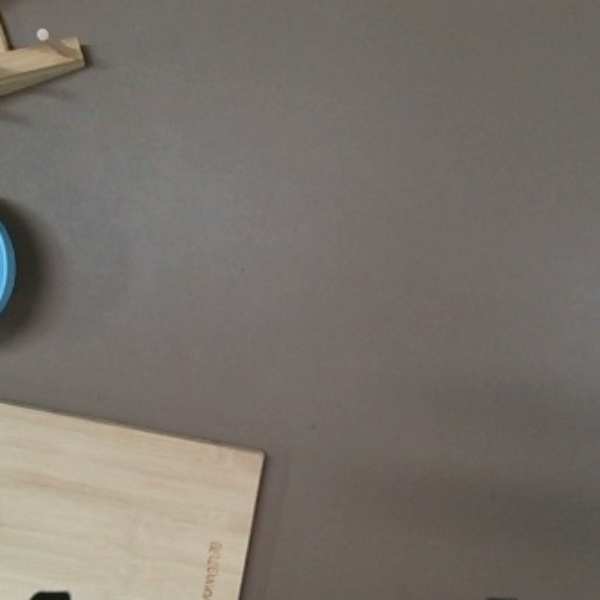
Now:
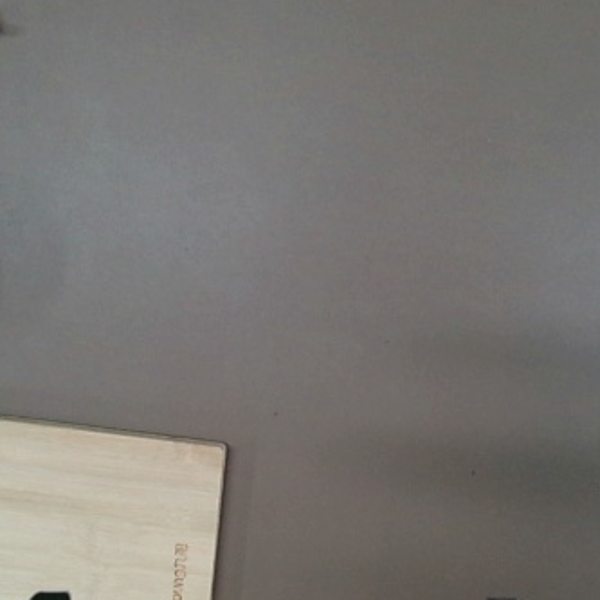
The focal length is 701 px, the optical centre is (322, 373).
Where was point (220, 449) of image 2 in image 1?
[259, 456]
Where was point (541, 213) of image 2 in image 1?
[570, 259]
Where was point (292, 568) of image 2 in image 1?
[317, 573]
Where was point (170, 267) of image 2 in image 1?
[226, 285]
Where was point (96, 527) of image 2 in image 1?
[138, 520]
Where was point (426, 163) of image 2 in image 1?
[467, 206]
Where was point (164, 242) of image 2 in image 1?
[223, 262]
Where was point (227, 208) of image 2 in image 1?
[283, 235]
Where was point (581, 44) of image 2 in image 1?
out of view
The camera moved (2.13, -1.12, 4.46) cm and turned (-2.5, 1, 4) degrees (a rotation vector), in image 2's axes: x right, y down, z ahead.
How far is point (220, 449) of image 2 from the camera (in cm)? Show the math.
Same point in image 1: (259, 456)
Lens distortion: small
With the camera's turn undone = (259, 456) rotated by (2.5, -1, -4) degrees = (252, 430)
Shift in x = 252 - 220 = 32 px
Pixels from centre = 252 - 322 = -70 px
Depth = (focal length · move right - pixels from centre · move ahead) / shift = (701 · 2.13 - (-70) · 4.46) / 32 = (1493.13 - (-312.2)) / 32 = 1805.33 / 32 = 56.4 cm
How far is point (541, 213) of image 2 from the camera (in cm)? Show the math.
Same point in image 1: (570, 259)
Lens distortion: small
With the camera's turn undone = (570, 259) rotated by (2.5, -1, -4) degrees = (549, 211)
Shift in x = 549 - 541 = 8 px, too small to triangulate
Estimated depth ≈ 53.9 cm
